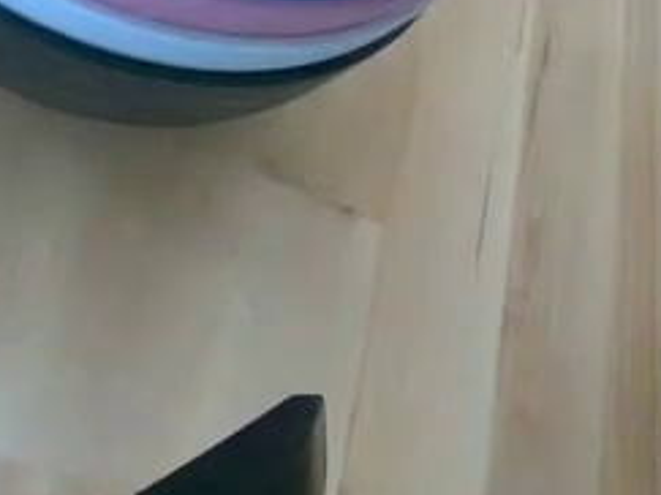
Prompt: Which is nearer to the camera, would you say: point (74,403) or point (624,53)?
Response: point (74,403)

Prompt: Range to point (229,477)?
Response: 3.2 inches

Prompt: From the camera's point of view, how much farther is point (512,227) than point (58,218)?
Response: 2.5 inches

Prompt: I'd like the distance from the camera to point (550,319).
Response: 11.2 inches

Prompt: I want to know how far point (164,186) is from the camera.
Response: 9.6 inches

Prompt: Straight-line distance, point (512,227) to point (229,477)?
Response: 8.7 inches

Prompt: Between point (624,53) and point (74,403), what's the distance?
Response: 9.8 inches

